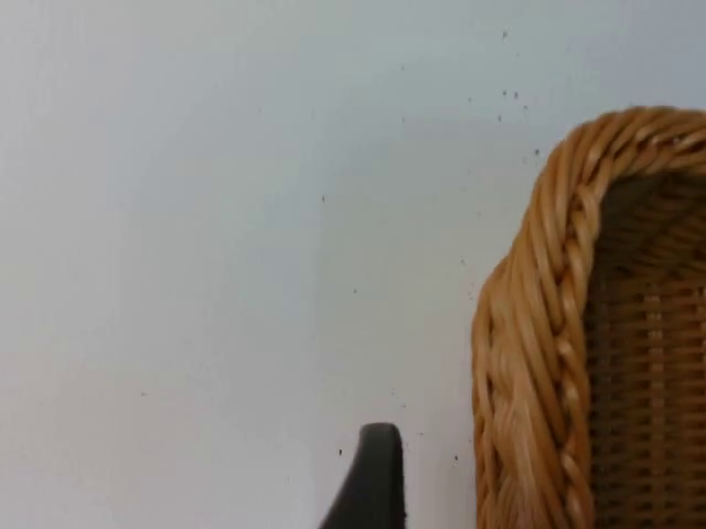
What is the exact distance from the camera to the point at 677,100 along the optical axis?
270mm

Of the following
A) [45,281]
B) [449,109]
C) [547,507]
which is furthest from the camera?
[449,109]

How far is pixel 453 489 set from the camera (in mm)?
216

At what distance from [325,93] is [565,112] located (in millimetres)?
93

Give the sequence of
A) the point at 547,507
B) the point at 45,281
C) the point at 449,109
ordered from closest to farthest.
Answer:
the point at 547,507, the point at 45,281, the point at 449,109

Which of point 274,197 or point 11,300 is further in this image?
point 274,197

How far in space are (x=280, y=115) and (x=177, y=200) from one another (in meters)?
0.042

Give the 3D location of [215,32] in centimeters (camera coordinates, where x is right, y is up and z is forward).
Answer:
(-4.2, 7.2, 20.1)

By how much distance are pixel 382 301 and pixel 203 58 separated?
0.090 m

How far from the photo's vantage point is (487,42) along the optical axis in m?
0.238

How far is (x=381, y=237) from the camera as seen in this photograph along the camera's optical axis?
0.215m

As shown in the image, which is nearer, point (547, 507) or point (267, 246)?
point (547, 507)

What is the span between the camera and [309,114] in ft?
0.690

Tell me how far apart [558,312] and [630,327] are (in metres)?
0.090

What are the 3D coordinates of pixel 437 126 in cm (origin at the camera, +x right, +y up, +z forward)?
(2.7, 5.1, 22.7)

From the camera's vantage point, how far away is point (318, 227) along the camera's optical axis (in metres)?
0.208

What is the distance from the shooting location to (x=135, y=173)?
0.189 metres

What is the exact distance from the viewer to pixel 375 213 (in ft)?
0.706

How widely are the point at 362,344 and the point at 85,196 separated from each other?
9.0 cm

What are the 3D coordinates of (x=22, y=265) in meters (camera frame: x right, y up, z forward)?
(-0.086, 0.003, 0.176)

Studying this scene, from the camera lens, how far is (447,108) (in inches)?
9.04

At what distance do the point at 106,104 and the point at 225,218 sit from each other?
0.044 meters

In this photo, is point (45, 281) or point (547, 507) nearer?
point (547, 507)
